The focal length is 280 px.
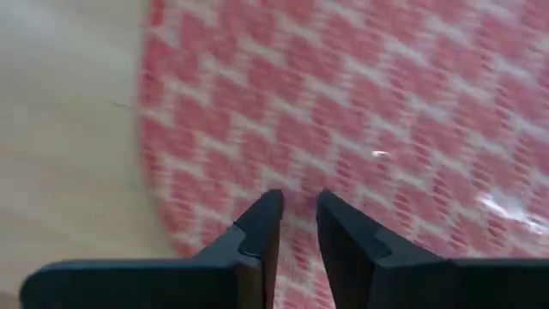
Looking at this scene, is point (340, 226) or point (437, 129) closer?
point (340, 226)

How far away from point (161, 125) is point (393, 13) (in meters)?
0.10

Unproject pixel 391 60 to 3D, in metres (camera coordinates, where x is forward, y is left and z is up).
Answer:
(0.109, -0.045, 0.037)

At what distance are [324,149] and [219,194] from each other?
5.0cm

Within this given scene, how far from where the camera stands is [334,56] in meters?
0.11

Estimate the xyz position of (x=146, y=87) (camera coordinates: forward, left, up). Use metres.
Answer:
(0.114, 0.053, 0.028)

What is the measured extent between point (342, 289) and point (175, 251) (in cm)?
8.6

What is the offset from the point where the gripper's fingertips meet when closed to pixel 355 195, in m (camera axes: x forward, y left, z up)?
(0.013, -0.024, 0.001)

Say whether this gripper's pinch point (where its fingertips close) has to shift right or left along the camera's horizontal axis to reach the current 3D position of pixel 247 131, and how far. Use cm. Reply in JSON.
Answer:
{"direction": "left", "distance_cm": 2.2}

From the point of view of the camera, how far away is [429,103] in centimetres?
11.2

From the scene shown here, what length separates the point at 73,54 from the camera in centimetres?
11.2

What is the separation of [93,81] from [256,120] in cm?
6.9

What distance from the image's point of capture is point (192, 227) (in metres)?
0.13

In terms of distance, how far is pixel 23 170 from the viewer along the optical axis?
12.4 centimetres

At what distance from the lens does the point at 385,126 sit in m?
0.12

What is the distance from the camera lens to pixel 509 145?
0.12m

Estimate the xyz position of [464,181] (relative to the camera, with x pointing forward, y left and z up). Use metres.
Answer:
(0.119, -0.081, -0.011)

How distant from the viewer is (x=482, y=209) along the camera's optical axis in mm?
121

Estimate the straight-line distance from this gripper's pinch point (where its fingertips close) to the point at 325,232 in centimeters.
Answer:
2.1

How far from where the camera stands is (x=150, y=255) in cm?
13.2

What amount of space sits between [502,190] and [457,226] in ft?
0.08

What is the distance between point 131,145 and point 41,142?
0.04 m

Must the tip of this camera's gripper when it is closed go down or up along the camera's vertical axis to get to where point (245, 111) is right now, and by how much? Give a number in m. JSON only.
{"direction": "up", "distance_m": 0.037}

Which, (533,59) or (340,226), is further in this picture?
(533,59)
